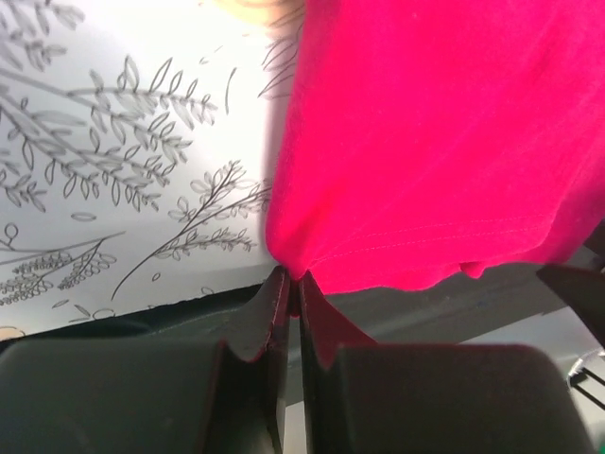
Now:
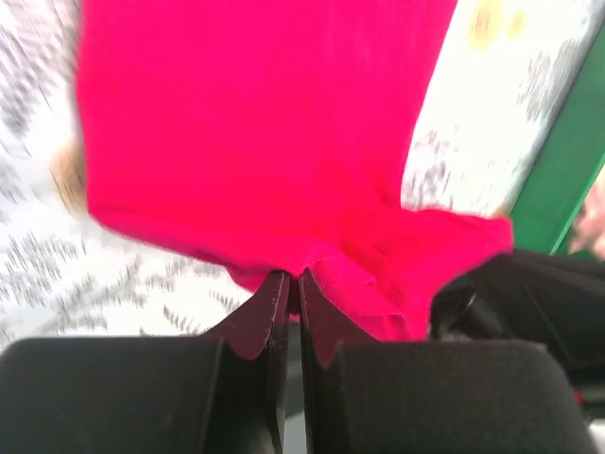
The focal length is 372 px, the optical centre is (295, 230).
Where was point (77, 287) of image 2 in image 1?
[209, 177]
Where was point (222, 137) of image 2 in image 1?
out of view
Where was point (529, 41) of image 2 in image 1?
out of view
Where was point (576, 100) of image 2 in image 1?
out of view
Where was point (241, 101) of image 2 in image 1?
out of view
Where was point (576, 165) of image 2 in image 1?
out of view
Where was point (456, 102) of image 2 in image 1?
out of view
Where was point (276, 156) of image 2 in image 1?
out of view
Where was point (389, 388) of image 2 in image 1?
on the gripper
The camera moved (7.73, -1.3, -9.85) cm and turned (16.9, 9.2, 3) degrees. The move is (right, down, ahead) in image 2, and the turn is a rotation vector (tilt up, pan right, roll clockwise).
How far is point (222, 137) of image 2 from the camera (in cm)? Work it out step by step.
In image 1: out of view, so can't triangulate
Estimated depth ≈ 20.4 cm
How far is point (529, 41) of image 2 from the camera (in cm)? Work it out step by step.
In image 1: out of view, so can't triangulate
Estimated depth ≈ 31.4 cm
